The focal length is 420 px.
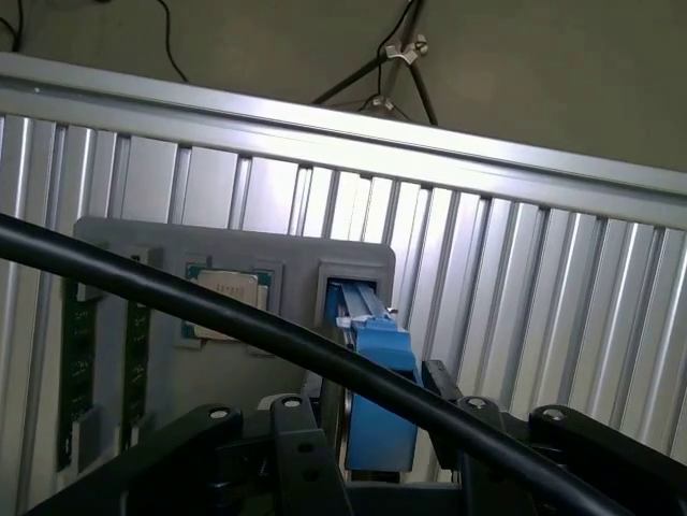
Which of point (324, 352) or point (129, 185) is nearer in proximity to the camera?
point (324, 352)

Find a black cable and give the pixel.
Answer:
(216, 312)

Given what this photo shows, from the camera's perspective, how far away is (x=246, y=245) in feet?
0.868

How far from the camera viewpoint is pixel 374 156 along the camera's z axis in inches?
10.79

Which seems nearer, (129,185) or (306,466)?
(306,466)

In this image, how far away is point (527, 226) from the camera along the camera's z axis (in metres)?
0.280

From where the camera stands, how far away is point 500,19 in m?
1.131

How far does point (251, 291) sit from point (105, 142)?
0.445ft

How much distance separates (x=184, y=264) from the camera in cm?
26.0

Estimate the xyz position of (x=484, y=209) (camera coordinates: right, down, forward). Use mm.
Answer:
(94, -36, 281)

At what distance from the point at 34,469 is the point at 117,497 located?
11.50 inches

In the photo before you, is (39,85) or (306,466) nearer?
(306,466)

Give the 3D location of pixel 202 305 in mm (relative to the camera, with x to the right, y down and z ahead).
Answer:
(-24, 7, 72)

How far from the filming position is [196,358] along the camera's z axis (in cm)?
27.3

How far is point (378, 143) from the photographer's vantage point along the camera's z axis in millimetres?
274

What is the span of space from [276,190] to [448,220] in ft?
0.374

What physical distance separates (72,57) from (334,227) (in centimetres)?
119.1

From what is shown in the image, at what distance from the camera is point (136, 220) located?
270 millimetres
